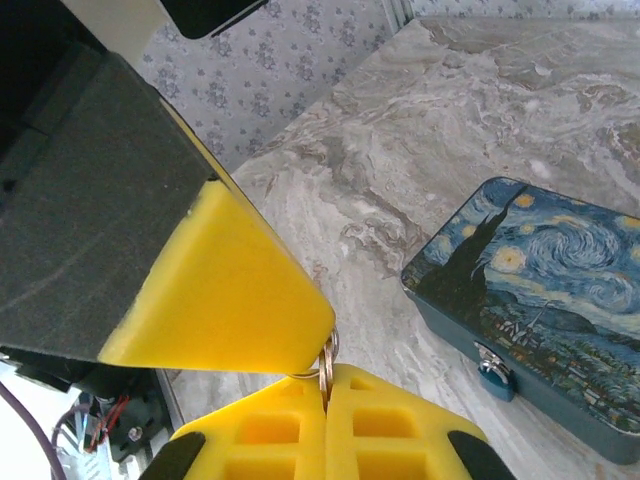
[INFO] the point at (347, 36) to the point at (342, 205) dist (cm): 44.5
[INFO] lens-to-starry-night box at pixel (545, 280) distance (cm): 25.6
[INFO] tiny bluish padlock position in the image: (494, 376)
